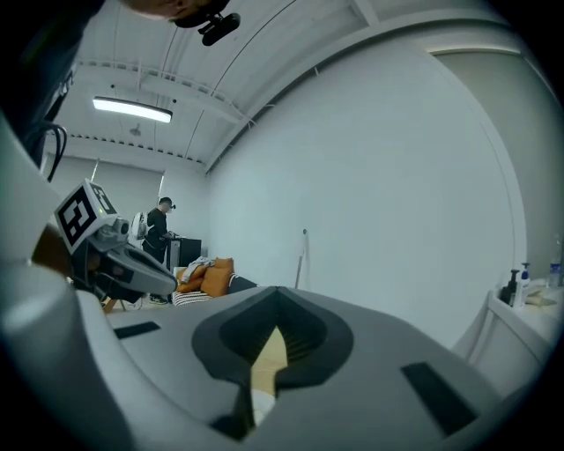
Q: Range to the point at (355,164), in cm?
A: It's roughly 65.2 centimetres from the lens.
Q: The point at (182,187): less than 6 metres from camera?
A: Yes
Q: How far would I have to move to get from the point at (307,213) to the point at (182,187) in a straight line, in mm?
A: ~2942 millimetres
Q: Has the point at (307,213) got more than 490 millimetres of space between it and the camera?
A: Yes
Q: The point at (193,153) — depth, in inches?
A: Approximately 95.7 inches.
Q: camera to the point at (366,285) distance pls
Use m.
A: 0.555 metres from the camera.
